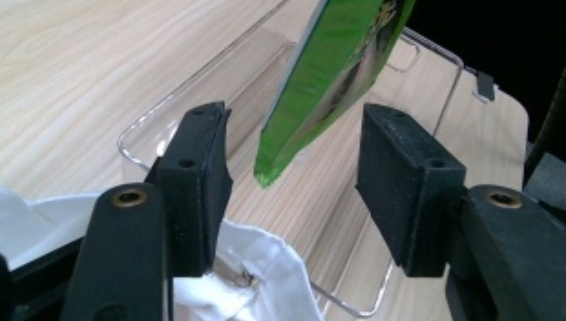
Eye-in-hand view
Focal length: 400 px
Query: I'd like the distance from the camera to the packet located at (x=347, y=35).
[A] 81 mm
[B] 141 mm
Result: B
Query: Give the 3D distance separating the tray located at (x=156, y=113) and the packet located at (x=347, y=35).
[A] 133 mm
[B] 216 mm
[C] 567 mm
[D] 350 mm
Result: B
Query: Determine the distance from pixel (x=28, y=172) to pixel (x=302, y=55).
[A] 147 mm
[B] 452 mm
[C] 311 mm
[D] 214 mm
Result: D
Query: How far is pixel (x=24, y=28) to pixel (x=464, y=216)?
[A] 377 mm
[B] 221 mm
[C] 76 mm
[D] 130 mm
Result: A
